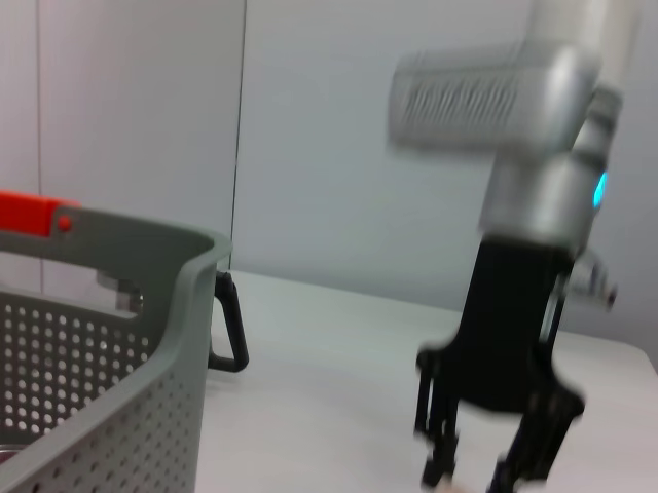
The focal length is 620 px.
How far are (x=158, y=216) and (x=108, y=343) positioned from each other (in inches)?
14.72

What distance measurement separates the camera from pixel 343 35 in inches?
33.68

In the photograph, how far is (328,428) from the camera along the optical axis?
53.2 centimetres

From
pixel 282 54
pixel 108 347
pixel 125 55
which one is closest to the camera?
pixel 108 347

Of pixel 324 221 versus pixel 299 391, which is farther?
pixel 324 221

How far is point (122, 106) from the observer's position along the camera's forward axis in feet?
2.13

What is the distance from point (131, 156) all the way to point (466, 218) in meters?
0.46

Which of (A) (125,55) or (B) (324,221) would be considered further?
(B) (324,221)

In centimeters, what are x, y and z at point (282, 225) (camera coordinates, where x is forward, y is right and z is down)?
(93.8, -6.0, -3.7)

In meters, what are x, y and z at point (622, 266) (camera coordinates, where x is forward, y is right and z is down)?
(0.850, 0.404, 0.022)

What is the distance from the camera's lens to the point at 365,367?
66.0 cm

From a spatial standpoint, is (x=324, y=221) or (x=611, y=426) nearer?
(x=611, y=426)

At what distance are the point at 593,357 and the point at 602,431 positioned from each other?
0.630 ft

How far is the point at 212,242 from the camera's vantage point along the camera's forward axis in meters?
0.34

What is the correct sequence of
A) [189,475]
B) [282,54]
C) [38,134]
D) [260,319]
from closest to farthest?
[189,475]
[38,134]
[260,319]
[282,54]

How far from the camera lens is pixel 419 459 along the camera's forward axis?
19.72 inches

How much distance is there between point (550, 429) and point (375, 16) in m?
0.64

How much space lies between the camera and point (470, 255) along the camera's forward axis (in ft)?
2.93

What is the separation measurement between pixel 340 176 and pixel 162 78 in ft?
0.97

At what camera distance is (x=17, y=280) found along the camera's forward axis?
21.57 inches

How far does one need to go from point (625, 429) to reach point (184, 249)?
45.8 centimetres

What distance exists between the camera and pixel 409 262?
914mm

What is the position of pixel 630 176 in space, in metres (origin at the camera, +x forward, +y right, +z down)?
(0.824, 0.402, -0.097)
